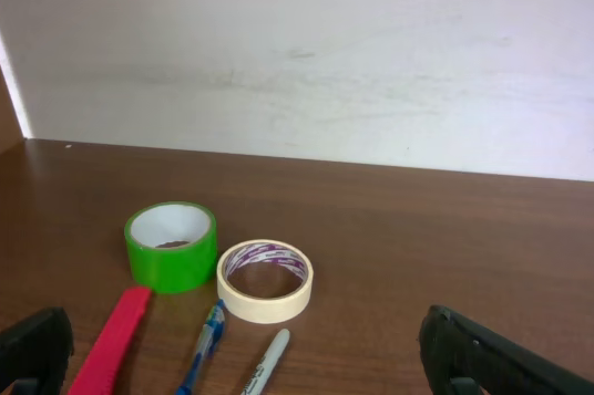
<question>Is the green tape roll at (172, 225)'s width under 5 cm?</question>
<answer>No</answer>
<question>Quick one: the green tape roll at (172, 225) or the white tape roll at (255, 310), which is farther out from the camera?</question>
<answer>The green tape roll</answer>
<question>How distant is the white tape roll at (255, 310) from the green tape roll at (172, 225) in cm?</question>
<answer>Around 14.7 cm</answer>
